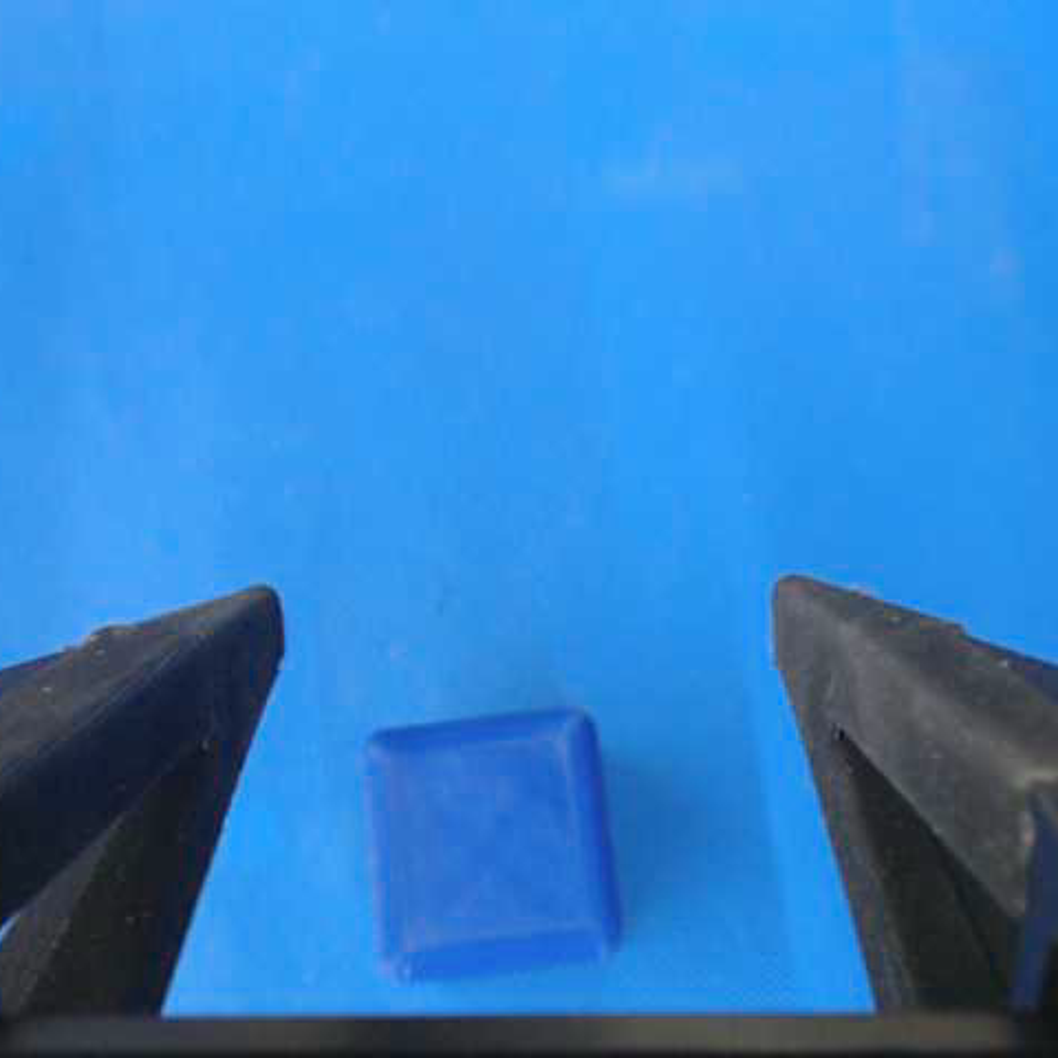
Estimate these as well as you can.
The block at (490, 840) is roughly 3.7 cm across.
